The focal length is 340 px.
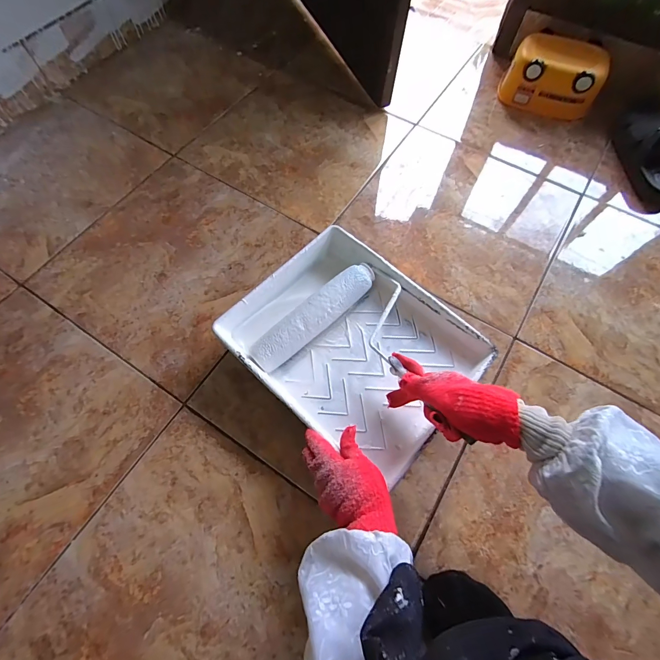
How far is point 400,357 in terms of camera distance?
48.5cm

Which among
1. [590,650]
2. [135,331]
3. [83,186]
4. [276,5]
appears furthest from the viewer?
[276,5]

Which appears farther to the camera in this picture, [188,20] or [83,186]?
[188,20]

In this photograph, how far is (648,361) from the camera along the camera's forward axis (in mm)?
581

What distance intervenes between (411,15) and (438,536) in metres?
1.408

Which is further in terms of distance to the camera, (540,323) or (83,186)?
(83,186)

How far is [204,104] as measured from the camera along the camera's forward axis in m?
0.832

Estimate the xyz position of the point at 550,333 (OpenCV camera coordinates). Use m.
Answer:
(0.388, 0.006, 0.597)

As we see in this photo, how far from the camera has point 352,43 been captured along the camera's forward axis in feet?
2.763

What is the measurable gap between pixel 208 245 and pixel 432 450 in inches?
21.65

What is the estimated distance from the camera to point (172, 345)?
58.6 centimetres

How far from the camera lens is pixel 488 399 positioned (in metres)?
0.380

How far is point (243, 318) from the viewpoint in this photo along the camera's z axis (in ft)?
1.803

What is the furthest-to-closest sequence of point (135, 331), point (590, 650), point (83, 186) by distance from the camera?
point (83, 186) → point (135, 331) → point (590, 650)

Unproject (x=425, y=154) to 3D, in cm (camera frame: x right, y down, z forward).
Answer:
(21.8, -39.9, 77.3)

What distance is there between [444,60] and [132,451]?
1244mm

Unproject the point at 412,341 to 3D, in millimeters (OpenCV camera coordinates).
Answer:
(135, 18, 557)

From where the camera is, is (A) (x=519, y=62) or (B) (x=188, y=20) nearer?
(A) (x=519, y=62)

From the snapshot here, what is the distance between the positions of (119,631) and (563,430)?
0.583 m

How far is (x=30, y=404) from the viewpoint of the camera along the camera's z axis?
54.2 centimetres

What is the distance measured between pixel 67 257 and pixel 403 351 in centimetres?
65.6

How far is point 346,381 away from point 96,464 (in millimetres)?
396

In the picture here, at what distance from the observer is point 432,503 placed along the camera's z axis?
49.2 centimetres
